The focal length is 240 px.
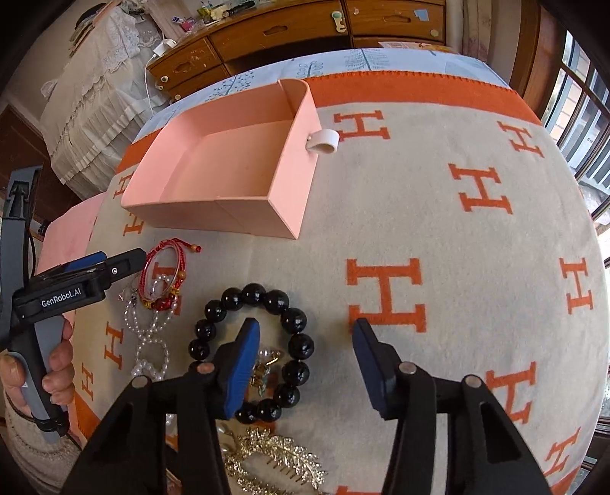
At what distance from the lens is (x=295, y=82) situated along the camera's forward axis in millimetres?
150

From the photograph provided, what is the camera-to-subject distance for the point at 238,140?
0.685 feet

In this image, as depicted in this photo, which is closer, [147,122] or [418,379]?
[418,379]

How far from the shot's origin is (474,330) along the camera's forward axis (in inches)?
4.22

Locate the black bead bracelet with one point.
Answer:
(293, 319)

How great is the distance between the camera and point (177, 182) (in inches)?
8.39

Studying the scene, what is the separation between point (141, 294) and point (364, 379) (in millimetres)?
198

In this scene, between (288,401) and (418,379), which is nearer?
(418,379)

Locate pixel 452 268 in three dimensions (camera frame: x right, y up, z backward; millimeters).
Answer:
(90, -4, -123)

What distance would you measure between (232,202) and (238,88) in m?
0.276

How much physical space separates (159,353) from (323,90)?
1.010ft

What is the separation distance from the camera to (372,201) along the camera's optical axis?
0.150m

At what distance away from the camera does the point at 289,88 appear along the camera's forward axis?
16.0cm

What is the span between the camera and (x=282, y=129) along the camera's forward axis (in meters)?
0.197

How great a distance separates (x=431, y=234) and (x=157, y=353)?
0.747 ft

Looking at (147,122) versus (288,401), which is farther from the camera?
(147,122)

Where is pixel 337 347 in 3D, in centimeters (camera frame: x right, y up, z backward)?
(1.8, -4.9, -12.7)

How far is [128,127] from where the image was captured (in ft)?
2.558
